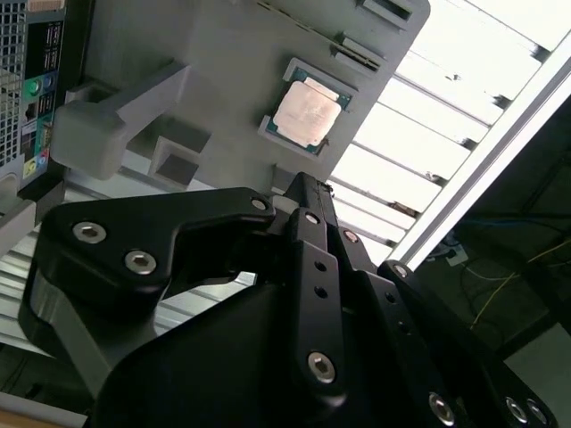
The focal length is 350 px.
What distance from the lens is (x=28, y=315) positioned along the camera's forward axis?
0.078 meters

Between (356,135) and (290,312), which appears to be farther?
(356,135)

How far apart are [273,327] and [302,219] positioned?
0.048m

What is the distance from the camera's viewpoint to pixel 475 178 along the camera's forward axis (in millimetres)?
317

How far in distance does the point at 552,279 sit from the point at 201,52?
5.421 ft

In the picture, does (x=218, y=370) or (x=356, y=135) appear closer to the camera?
(x=218, y=370)

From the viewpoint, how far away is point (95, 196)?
1.134ft

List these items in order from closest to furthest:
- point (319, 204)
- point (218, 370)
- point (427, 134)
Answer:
point (218, 370), point (319, 204), point (427, 134)

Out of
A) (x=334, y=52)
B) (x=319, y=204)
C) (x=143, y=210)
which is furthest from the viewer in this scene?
(x=334, y=52)

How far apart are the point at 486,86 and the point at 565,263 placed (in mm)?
1451

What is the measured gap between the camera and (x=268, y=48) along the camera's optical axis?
0.262 meters

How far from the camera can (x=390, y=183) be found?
324 mm

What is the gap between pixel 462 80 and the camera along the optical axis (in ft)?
0.905

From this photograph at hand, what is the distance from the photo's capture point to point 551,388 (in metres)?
1.471

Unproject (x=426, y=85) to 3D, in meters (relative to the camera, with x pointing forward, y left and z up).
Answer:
(0.278, -0.113, 0.101)

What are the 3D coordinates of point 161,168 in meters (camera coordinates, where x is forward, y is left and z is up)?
(0.286, 0.100, 0.035)

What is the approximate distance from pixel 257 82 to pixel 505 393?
0.252 meters

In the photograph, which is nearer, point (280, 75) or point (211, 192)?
point (211, 192)

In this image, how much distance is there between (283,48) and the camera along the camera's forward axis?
261 mm

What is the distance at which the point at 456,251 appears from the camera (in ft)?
4.309

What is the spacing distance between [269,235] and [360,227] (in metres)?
0.256

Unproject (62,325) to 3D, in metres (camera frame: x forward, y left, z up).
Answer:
(0.071, 0.045, -0.023)
